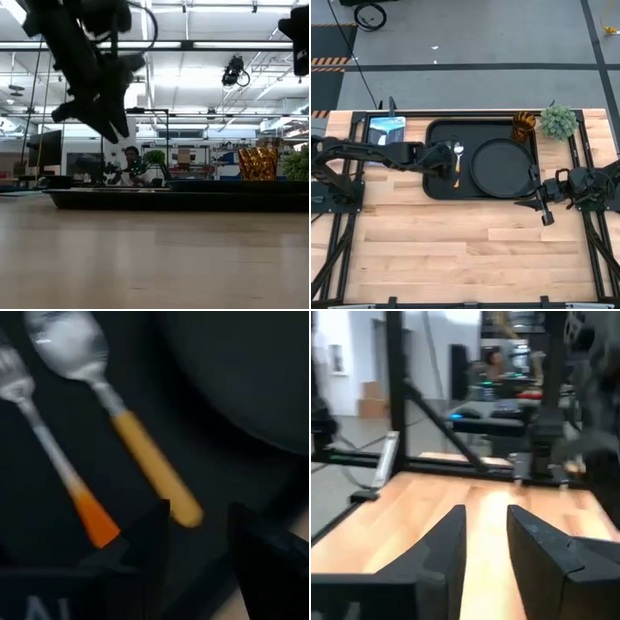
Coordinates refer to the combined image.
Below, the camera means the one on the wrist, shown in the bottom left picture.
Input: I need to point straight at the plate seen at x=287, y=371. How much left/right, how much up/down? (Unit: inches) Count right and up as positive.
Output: +3.4, +2.0
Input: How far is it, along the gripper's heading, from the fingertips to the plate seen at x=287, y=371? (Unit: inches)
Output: 6.4
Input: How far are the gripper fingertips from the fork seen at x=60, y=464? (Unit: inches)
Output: 4.4
